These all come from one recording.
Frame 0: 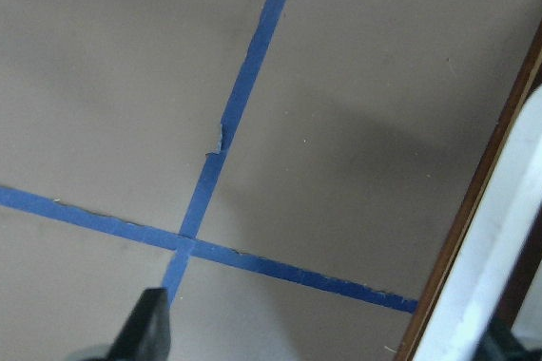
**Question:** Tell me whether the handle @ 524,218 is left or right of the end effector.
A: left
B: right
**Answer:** B

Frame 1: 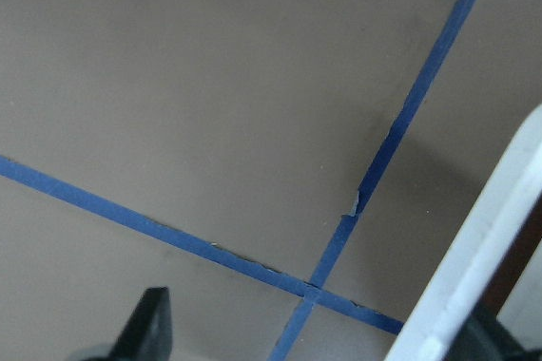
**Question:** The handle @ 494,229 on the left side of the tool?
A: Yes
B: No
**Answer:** B

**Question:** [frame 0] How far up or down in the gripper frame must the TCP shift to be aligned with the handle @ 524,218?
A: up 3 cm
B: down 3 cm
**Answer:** A

